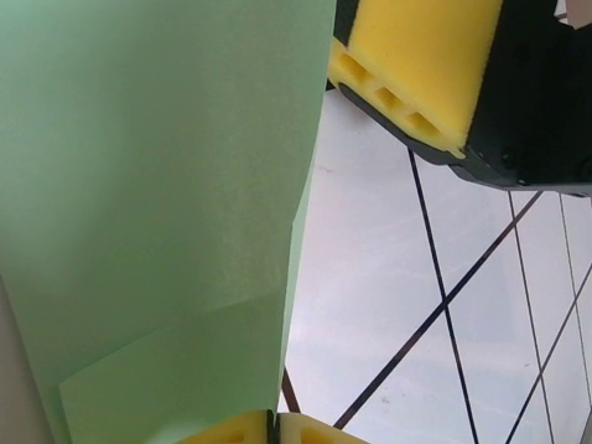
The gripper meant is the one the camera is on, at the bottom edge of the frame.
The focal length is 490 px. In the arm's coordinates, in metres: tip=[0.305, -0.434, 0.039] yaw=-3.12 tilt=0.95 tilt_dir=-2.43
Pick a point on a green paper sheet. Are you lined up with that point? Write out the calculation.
Green paper sheet: pixel (145, 181)
Going straight down, the gripper lands at: (193, 417)
Gap right in the image ≈ -0.016 m
Gap up in the image ≈ 0.050 m
Image right, in the arm's axes = (cos(yaw), sin(yaw)) = (cos(-3.12), sin(-3.12)) = (-1.000, -0.022)
Image up, in the arm's axes = (-sin(yaw), cos(yaw)) = (0.022, -1.000)
Move = gap right × image right + gap up × image up = -0.016 × (-1.000, -0.022) + 0.050 × (0.022, -1.000) = (0.017, -0.050) m
Target = tip + move = (0.305, -0.434) + (0.017, -0.050) = (0.322, -0.484) m
Distance to move = √(0.017² + (-0.050)²) = 0.053 m
Lined up (within 0.02 m)? 0.053 ≥ 0.02, so no
